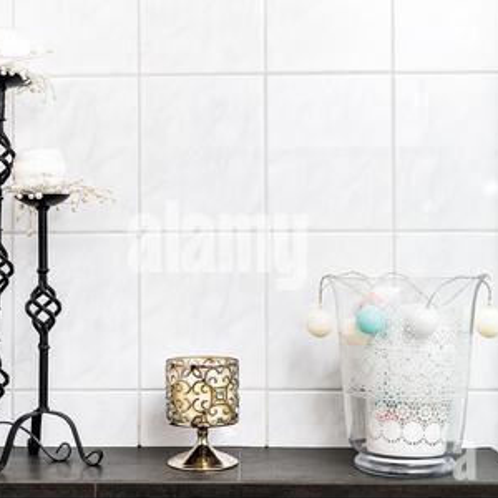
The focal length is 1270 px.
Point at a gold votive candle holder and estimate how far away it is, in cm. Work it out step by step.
Location: (203, 405)
Edge pixels: (203, 357), (203, 470)
Span in pixels = 470 - 357 = 113 px
Physical span: about 16.4 cm
Depth = focal length * physical span / span in pixels = 1270 * 16.4 / 113 = 184.3 cm
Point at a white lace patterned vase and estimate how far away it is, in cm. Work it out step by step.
Location: (405, 367)
Edge pixels: (402, 276), (409, 475)
Span in pixels = sqrt((409 - 402)^2 + (475 - 276)^2) = 199 px
Physical span: about 28.7 cm
Depth = focal length * physical span / span in pixels = 1270 * 28.7 / 199 = 183.2 cm
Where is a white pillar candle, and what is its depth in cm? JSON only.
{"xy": [5, 43], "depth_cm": 186.3}
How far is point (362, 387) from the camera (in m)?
1.852
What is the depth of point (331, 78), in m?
2.014
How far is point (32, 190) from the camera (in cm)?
186.2
